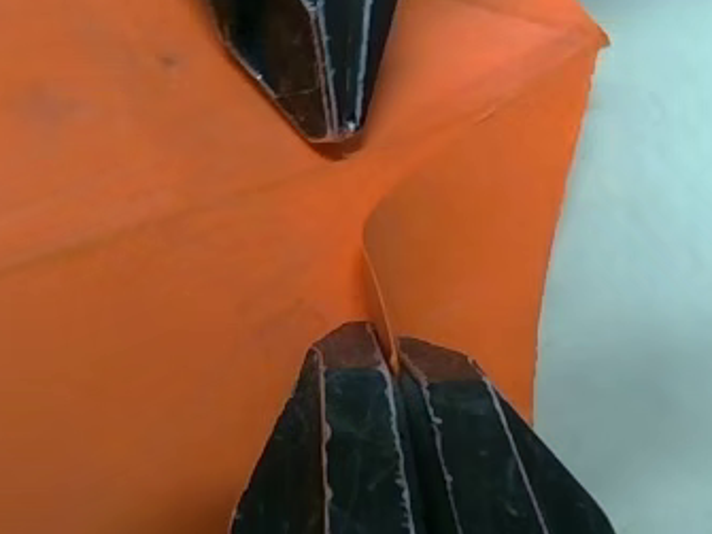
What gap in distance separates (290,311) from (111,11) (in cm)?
4.6

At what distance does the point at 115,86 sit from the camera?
0.104m

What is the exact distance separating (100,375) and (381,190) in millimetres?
45

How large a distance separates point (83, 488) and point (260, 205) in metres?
0.040

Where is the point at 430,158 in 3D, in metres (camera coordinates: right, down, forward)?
(0.011, -0.016, 0.120)

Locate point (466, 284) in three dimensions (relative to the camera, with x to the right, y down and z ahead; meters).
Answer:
(0.015, 0.002, 0.113)

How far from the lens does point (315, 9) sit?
0.318 ft

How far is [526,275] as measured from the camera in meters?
0.116

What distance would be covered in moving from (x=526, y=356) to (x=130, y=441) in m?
0.053

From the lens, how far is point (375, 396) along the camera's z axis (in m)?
0.077

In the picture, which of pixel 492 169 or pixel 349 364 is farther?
pixel 492 169

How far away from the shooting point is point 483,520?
2.57 inches

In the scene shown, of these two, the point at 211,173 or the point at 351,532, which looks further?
the point at 211,173

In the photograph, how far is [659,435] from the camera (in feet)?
0.422

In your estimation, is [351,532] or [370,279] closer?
[351,532]

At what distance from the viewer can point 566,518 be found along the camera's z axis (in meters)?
0.069

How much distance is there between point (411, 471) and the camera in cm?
7.0

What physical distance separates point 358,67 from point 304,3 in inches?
0.42

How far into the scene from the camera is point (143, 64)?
10.7 centimetres

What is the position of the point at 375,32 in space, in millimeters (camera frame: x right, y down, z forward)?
(2, -29, 103)

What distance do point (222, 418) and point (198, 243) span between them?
0.070 ft
